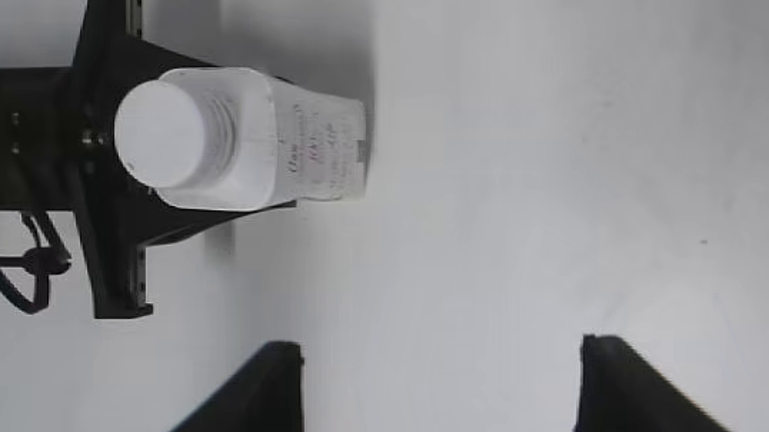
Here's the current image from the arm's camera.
Input: What's the minimum gripper opening that fits around the bottle? Measure in millimetres.
Output: Best guess: 59 millimeters.
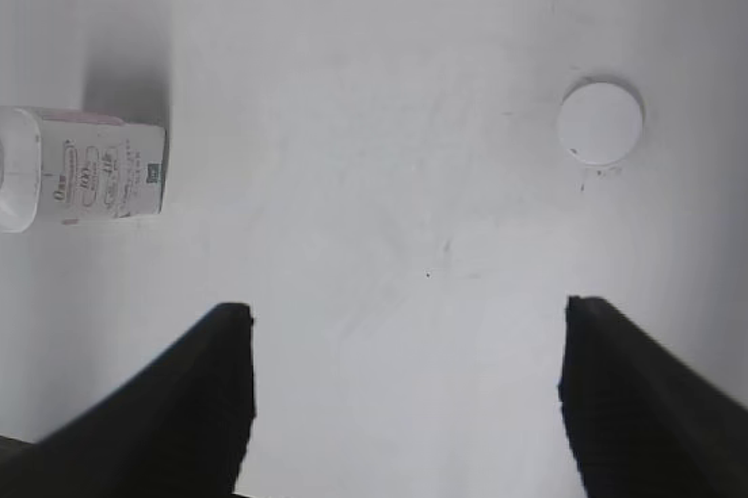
Input: What's the minimum gripper opening that fits around the cap? Measure in millimetres.
Output: Best guess: 42 millimeters.
